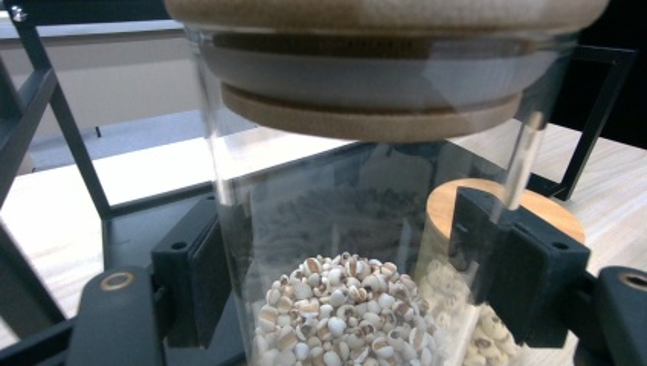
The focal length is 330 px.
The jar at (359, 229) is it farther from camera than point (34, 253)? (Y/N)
N.

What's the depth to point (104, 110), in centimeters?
About 144.9 centimeters.

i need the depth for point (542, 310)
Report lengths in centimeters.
About 7.6 centimeters.

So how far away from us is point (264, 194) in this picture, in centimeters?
About 6.1 centimeters.

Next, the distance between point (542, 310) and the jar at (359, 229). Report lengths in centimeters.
About 5.2 centimeters.

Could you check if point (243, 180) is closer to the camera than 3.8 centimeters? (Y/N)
N.

